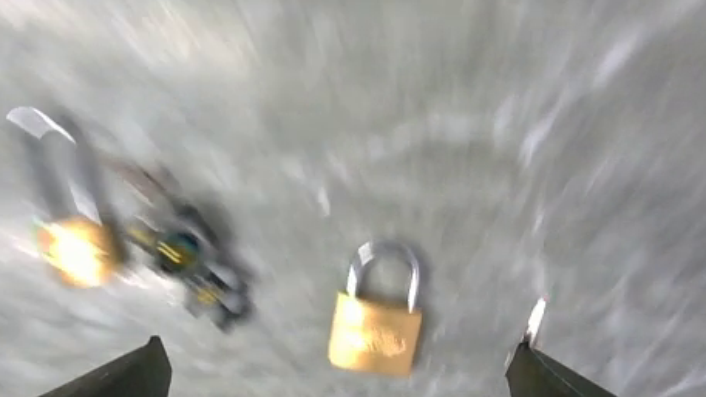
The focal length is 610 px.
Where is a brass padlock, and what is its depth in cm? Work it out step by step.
Location: (374, 335)
Endpoints: (370, 371), (388, 241)
Apparent size = √((388 − 370)² + (371 − 241)²) = 131 px
Actual size ≈ 5.7 cm
Distance = focal length × actual size / apparent size = 610 × 5.7 / 131 = 26.5 cm
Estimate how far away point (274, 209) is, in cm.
26.3
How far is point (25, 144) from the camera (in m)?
0.263
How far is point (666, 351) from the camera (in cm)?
26.8
